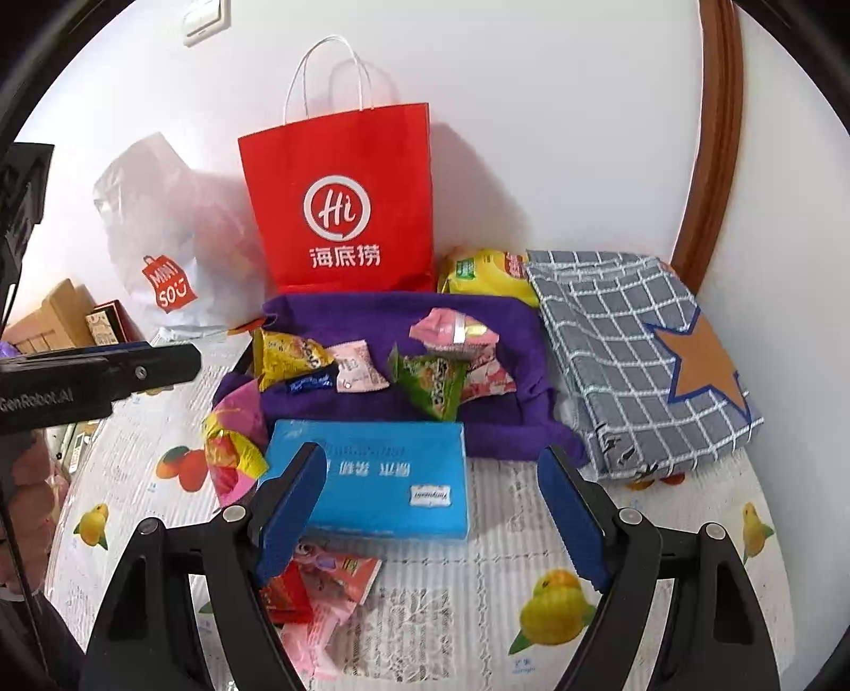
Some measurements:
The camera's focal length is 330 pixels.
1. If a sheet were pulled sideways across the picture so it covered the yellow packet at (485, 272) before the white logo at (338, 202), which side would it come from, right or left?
right
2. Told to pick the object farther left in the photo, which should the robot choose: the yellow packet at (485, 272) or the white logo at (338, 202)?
the white logo
